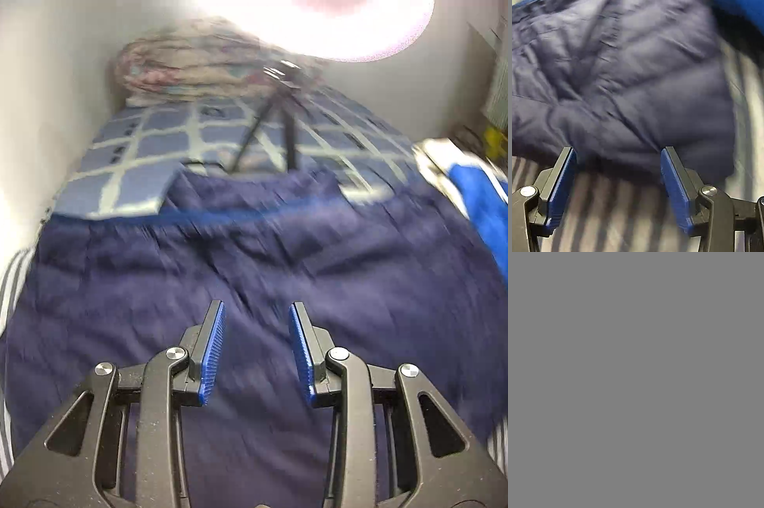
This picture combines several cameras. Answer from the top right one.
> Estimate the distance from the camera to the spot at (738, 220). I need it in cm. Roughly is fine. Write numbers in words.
Six centimetres
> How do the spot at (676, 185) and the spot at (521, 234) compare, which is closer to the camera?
The spot at (521, 234)
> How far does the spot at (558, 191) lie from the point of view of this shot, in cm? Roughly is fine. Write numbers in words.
Eight centimetres
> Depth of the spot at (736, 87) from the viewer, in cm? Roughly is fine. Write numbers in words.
Eighteen centimetres
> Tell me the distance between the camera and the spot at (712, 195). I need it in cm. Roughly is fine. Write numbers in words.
Seven centimetres
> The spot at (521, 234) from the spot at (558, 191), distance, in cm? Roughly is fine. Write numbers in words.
Three centimetres
